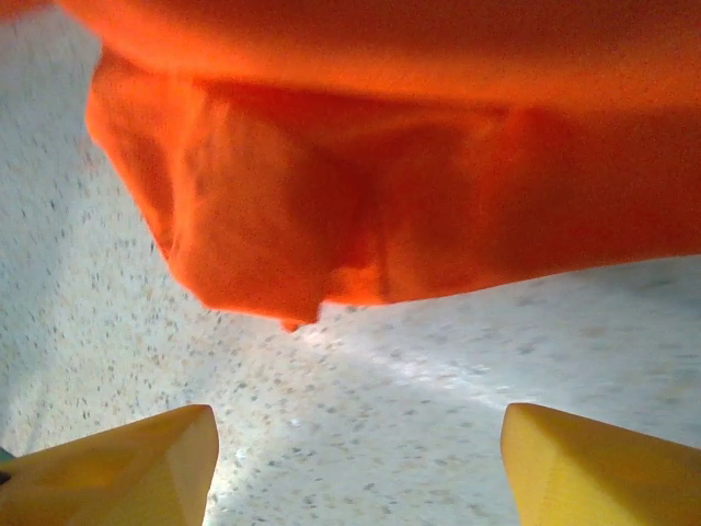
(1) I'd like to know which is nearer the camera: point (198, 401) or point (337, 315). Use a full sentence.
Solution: Between point (198, 401) and point (337, 315), the lens is nearest to point (337, 315).
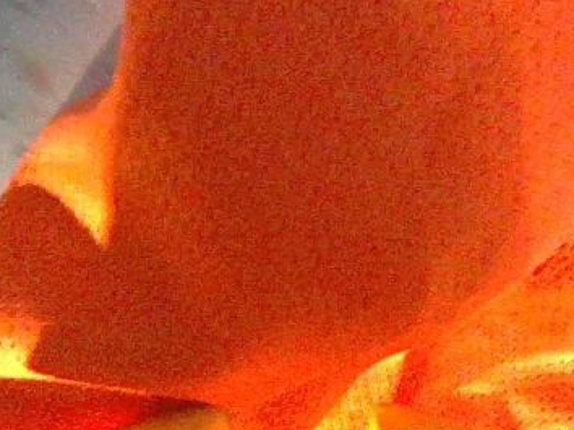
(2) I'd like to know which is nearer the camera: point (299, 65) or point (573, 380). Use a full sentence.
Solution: Between point (299, 65) and point (573, 380), the lens is nearest to point (299, 65).
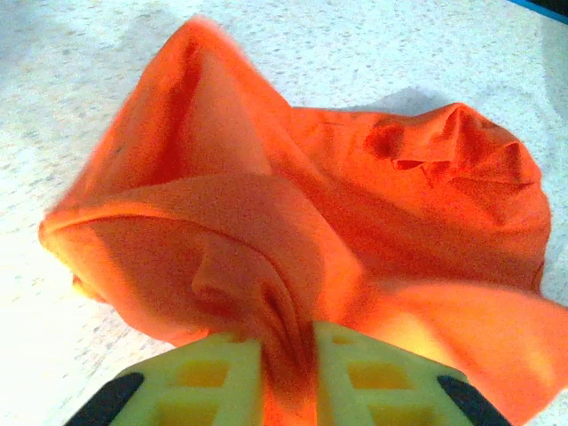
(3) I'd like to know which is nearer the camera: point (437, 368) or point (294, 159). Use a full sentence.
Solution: Between point (437, 368) and point (294, 159), the lens is nearest to point (437, 368).
